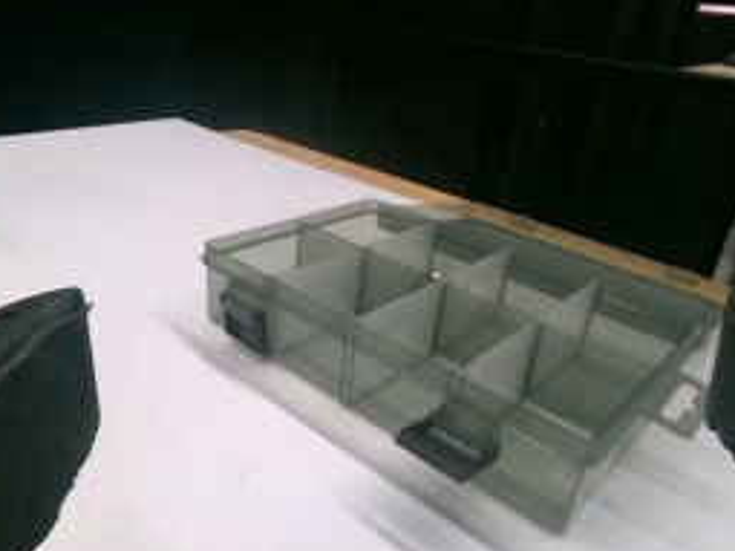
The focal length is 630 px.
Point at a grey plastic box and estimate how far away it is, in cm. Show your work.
Pixel: (502, 347)
Opposite edges: (208, 267), (686, 435)
Apparent span = √((686 − 208)² + (435 − 267)²) = 507 px
True span ≈ 21.0 cm
Distance = focal length × true span / apparent span = 630 × 21.0 / 507 = 26.1 cm
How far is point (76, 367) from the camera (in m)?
0.08
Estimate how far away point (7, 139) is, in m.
0.58
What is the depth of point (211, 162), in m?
0.58
